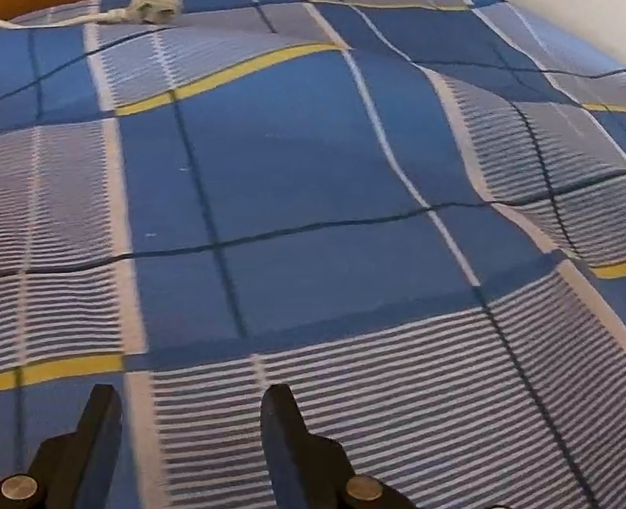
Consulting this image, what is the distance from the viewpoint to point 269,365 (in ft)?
0.495

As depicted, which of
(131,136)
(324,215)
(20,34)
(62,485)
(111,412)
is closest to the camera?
(62,485)

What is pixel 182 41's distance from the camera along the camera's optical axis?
243 millimetres

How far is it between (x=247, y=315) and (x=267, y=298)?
0.010 m

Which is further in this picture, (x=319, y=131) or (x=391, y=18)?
(x=391, y=18)

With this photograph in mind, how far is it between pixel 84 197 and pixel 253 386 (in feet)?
0.379

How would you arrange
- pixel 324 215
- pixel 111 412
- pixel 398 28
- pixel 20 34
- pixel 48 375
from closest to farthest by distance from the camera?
pixel 111 412 < pixel 48 375 < pixel 324 215 < pixel 20 34 < pixel 398 28

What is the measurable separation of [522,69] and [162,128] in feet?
0.938

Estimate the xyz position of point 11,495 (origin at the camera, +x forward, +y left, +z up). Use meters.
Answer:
(0.061, 0.049, -0.042)

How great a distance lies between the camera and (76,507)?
0.066 metres

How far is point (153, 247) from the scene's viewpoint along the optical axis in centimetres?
17.7

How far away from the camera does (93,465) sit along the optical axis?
79mm

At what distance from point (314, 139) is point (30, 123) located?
157mm

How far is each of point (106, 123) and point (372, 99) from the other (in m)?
0.140

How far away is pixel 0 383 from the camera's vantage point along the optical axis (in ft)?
0.423

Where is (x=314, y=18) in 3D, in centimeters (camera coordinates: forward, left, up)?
(33.9, -1.0, 18.2)

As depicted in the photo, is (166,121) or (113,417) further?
(166,121)

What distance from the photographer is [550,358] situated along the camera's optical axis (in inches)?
6.36

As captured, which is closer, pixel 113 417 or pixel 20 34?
pixel 113 417

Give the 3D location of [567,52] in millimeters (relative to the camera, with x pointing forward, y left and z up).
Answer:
(373, -252, 184)

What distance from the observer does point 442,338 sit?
0.548 ft

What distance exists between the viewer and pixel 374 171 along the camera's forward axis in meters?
0.225

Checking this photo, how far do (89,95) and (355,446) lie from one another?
0.757 ft
